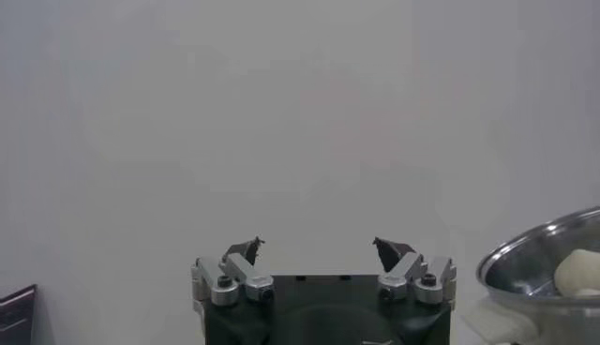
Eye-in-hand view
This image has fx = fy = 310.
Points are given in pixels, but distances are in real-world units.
Input: Straight-line distance, the spot at pixel (139,202) to the spot at pixel (502,131)? Reply in plain English.
Output: About 32.8 inches apart.
Input: How far is the spot at pixel (332,172) from me, looking through this camera? Reply in plain English.
Output: Approximately 26.6 inches.
Input: Find the distance between the spot at pixel (188,261) and the camera. Reply in plain English.
Output: The spot at pixel (188,261) sits about 26.0 inches away.
Input: Where along the depth axis is the spot at pixel (57,230), counting from the camera? Reply in plain English.
Output: The camera is 25.9 inches from the spot at pixel (57,230).
